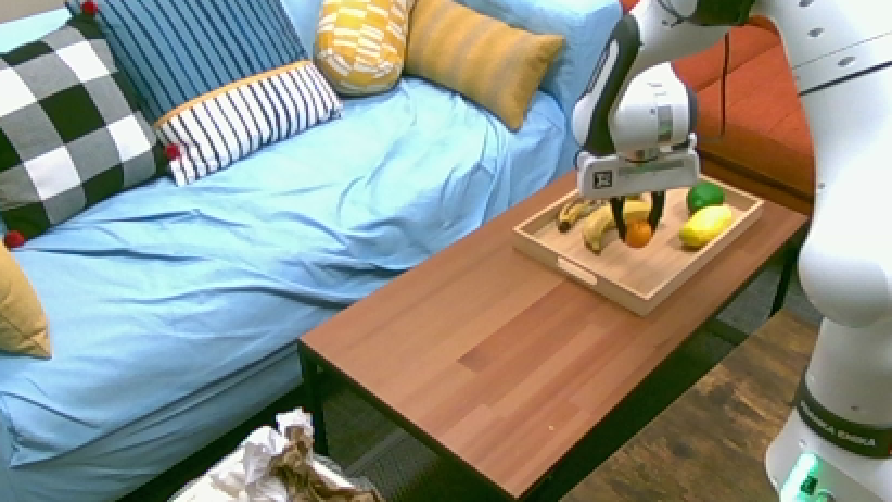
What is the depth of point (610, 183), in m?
1.403
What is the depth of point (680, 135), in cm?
124.1
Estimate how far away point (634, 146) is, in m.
1.230
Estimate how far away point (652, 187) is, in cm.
141.4
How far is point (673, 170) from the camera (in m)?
1.400
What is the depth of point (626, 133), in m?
1.211
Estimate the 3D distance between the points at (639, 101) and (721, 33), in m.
0.191
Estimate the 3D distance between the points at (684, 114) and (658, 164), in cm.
18.0
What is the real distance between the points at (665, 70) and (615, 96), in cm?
14.8
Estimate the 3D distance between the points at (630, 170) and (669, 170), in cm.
6.4
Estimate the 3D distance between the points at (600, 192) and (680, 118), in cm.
22.6
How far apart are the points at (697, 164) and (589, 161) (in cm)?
17.8
